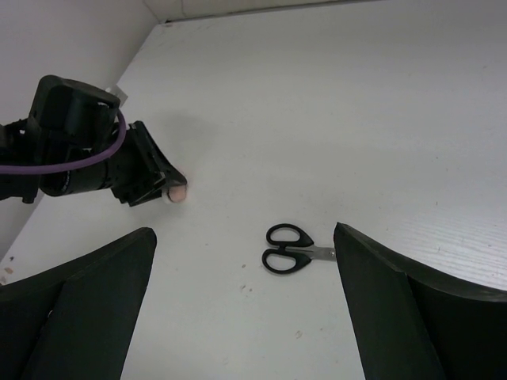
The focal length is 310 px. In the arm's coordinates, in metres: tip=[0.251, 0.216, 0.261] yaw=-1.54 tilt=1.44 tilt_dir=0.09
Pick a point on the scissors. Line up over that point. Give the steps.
Scissors: at (302, 249)
Spot straight below the gripper: (342, 316)
Offset right in the image: about -0.036 m
Offset up in the image: about 0.079 m
Image right, in the arm's axes = (cos(yaw), sin(yaw)) = (cos(-1.54), sin(-1.54)) = (0.031, -1.000)
Image up, in the arm's axes = (-sin(yaw), cos(yaw)) = (1.000, 0.031)
Move = offset right * image right + offset up * image up = -0.036 * (0.031, -1.000) + 0.079 * (1.000, 0.031) = (0.078, 0.038) m
New position = tip + move = (0.251, 0.216) + (0.078, 0.038) = (0.329, 0.254) m
Distance to move = sqrt(0.078^2 + 0.038^2) = 0.087 m
Lined up before the move (within 0.02 m)? 0.087 >= 0.02, so no
